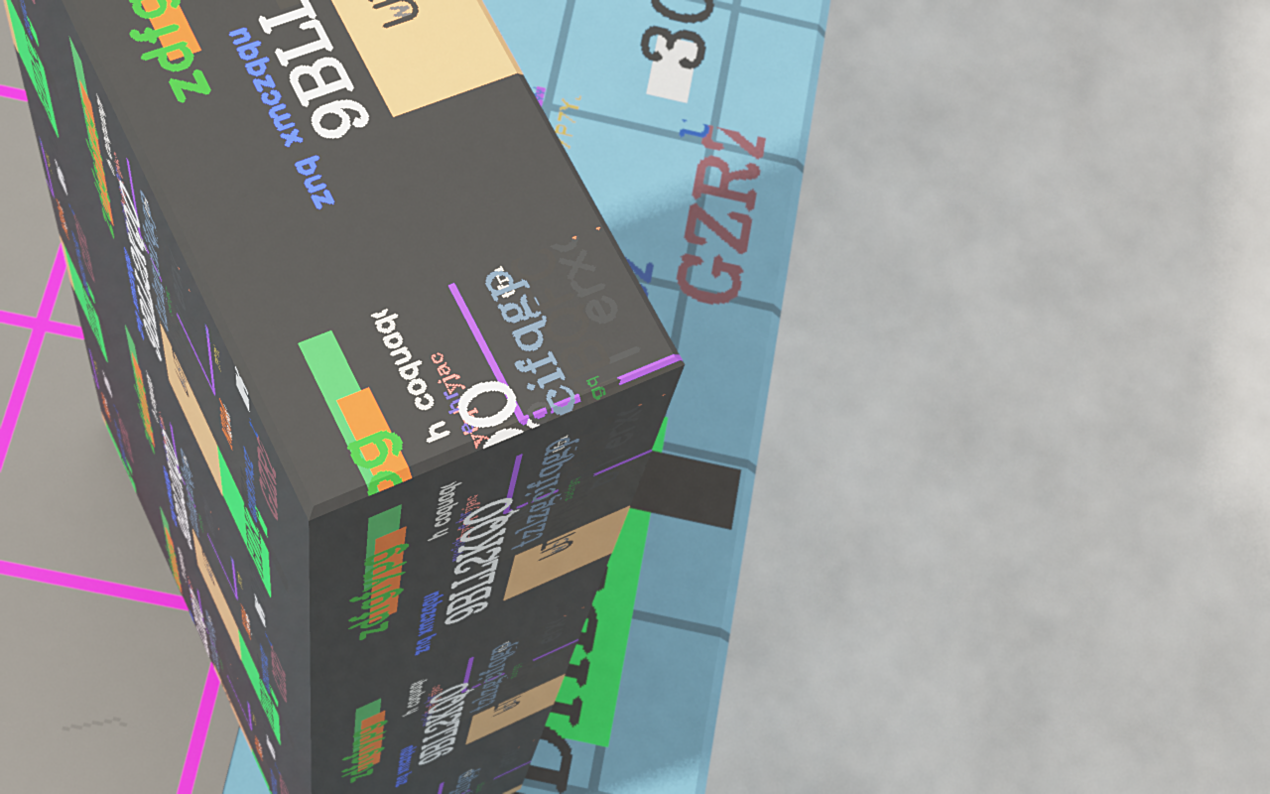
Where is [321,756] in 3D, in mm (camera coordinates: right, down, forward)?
(-39, 45, 251)

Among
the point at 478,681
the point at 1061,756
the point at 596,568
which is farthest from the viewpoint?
the point at 1061,756

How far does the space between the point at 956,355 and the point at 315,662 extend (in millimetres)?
910

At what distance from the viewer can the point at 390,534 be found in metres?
0.189

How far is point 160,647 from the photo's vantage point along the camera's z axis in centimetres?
33.8

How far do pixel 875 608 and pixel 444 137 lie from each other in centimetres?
86.1

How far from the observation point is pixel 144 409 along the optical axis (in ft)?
0.902

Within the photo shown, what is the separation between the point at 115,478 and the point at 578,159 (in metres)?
0.107

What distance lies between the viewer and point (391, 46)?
0.195m

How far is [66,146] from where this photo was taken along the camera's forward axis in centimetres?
23.8

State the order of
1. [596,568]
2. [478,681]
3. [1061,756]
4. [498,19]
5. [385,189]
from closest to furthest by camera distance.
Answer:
1. [385,189]
2. [596,568]
3. [478,681]
4. [498,19]
5. [1061,756]

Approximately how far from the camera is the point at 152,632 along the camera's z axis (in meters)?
0.339

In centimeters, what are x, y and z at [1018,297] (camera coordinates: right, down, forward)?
(21.2, -5.5, 111.9)

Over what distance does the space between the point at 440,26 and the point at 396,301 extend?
0.099 ft

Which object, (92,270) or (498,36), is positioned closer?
(498,36)

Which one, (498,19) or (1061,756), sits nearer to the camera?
(498,19)

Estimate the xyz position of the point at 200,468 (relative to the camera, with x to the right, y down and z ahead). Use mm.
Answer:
(-51, 8, 238)

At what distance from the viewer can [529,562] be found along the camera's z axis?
0.219 m

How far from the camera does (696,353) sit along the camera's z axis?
37.5cm

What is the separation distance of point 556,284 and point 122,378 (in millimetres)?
120

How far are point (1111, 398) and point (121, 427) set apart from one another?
85.0 centimetres

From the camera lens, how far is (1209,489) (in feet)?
3.564
